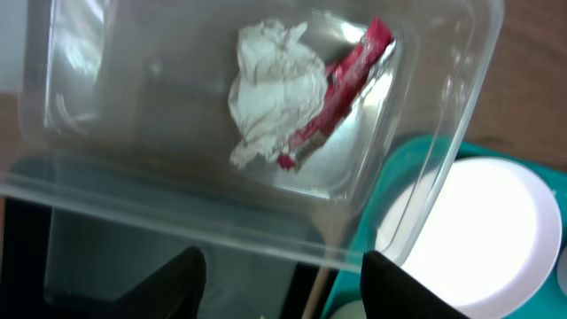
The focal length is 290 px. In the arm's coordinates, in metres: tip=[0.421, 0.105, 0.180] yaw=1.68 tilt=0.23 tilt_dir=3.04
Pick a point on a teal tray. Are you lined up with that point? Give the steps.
Teal tray: pixel (546, 306)
Where the gripper would land: (274, 159)
Gap right in the image ≈ 0.312 m
Gap up in the image ≈ -0.180 m
Image right, in the arm's axes = (cos(yaw), sin(yaw)) = (cos(1.68), sin(1.68)) = (-0.109, 0.994)
Image up, in the arm's axes = (-sin(yaw), cos(yaw)) = (-0.994, -0.109)
Move = gap right × image right + gap up × image up = 0.312 × (-0.109, 0.994) + (-0.180) × (-0.994, -0.109) = (0.145, 0.330) m
Goal = tip + move = (0.421, 0.105) + (0.145, 0.330) = (0.566, 0.435) m
Length of the move = √(0.145² + 0.330²) = 0.360 m
Lined up (within 0.02 m)? 0.360 ≥ 0.02, so no
